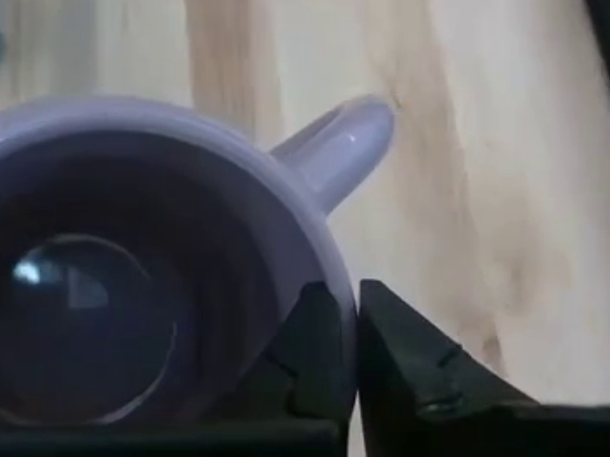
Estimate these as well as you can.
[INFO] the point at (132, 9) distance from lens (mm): 273
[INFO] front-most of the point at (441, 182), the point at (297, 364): point at (297, 364)
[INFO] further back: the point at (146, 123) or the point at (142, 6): point at (142, 6)
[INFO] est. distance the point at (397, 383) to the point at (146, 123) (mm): 58
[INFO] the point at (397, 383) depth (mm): 71
